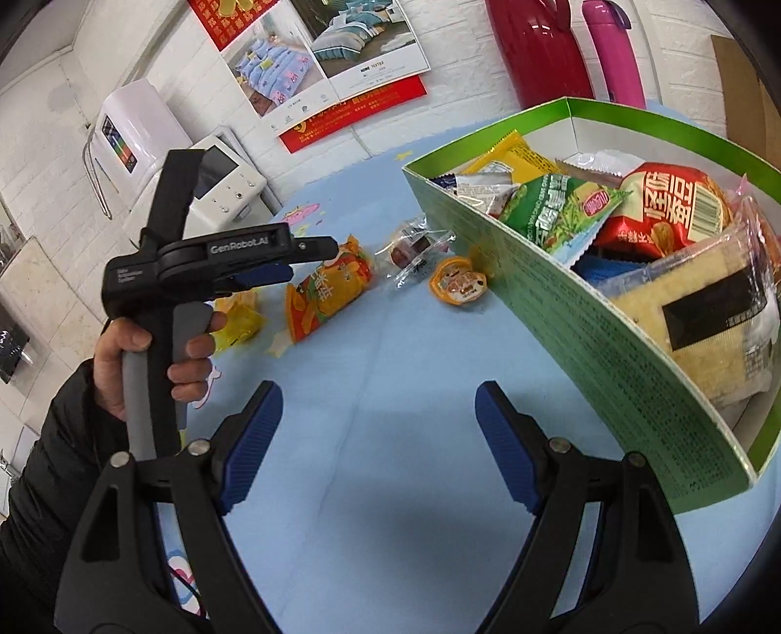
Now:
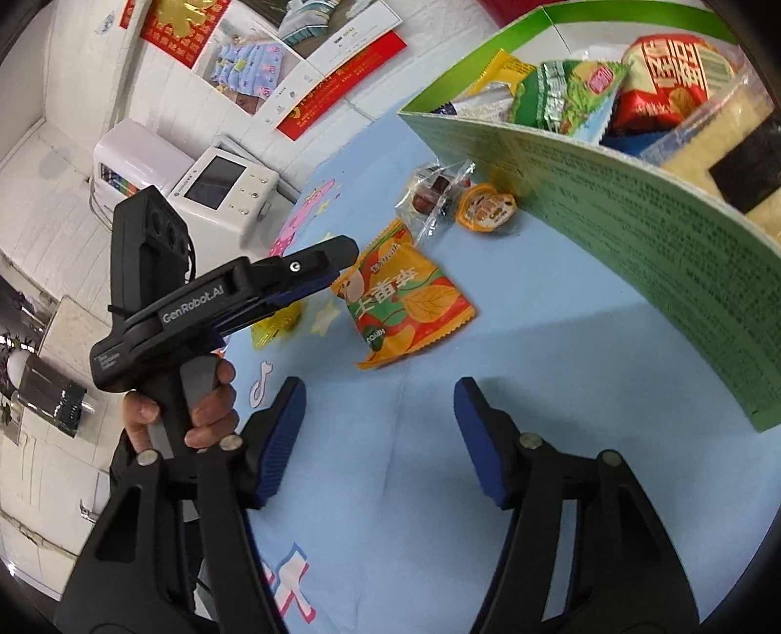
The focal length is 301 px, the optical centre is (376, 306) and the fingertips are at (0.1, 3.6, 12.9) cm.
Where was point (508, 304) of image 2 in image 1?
[458, 372]
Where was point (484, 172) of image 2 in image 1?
[465, 247]
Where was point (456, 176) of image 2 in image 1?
[437, 240]
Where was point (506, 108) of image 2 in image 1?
[503, 193]
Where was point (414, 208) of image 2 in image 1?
[391, 258]
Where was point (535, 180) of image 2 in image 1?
[510, 274]
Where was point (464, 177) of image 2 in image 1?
[444, 243]
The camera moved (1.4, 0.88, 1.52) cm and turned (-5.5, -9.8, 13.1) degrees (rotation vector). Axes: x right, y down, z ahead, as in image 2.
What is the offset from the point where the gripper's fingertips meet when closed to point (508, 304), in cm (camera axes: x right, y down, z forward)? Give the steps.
Match in image 1: (458, 372)
Lens distortion: too large to triangulate
Depth: about 14.4 cm
Right of the camera: about 6.8 cm
Down from the camera: about -0.1 cm
Offset = (right, down, depth) - fingertips = (6.8, -0.1, 14.4) - (0.1, 3.6, 12.9) = (6.7, -3.7, 1.5) cm
Between the fingers? no
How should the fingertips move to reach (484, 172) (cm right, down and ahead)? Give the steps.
Match in image 1: (465, 247)
Lens distortion: too large to triangulate
Depth: about 16.3 cm
Right of the camera: about 6.6 cm
Down from the camera: about -8.3 cm
Offset = (right, down, depth) - fingertips = (6.6, -8.3, 16.3) - (0.1, 3.6, 12.9) = (6.5, -11.9, 3.4) cm
Between the fingers? no
